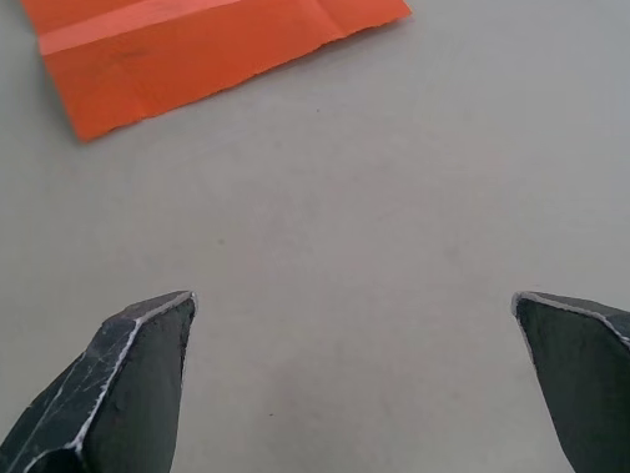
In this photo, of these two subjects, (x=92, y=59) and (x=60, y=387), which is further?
(x=92, y=59)

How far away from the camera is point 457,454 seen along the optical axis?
0.123 m

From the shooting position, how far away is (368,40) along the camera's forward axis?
7.90 inches

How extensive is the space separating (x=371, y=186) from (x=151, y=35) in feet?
0.377

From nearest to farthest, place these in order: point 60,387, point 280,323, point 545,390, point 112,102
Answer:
point 60,387
point 545,390
point 280,323
point 112,102

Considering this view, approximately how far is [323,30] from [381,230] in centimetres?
9.5

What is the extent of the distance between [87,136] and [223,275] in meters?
0.078

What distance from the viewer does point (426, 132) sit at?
17.7cm

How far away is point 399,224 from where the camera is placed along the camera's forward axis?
159 millimetres

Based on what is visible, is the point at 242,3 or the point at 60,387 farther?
the point at 242,3

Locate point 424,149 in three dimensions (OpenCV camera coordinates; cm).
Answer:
(3.9, -3.1, 17.4)

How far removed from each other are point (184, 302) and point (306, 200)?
0.073 metres

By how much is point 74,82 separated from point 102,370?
16.6cm

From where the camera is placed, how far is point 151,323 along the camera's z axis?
80 mm

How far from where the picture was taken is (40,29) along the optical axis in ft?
0.683

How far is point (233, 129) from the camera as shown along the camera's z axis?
0.181 meters

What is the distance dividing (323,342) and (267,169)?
0.065m

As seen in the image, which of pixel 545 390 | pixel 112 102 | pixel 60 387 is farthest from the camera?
pixel 112 102

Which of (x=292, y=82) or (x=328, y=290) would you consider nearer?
(x=328, y=290)

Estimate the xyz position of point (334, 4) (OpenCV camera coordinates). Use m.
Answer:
(0.008, -0.098, 0.207)

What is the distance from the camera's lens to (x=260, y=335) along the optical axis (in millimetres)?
142

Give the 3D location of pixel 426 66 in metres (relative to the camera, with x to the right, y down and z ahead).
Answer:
(0.044, -0.067, 0.193)

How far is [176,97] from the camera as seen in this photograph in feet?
0.612
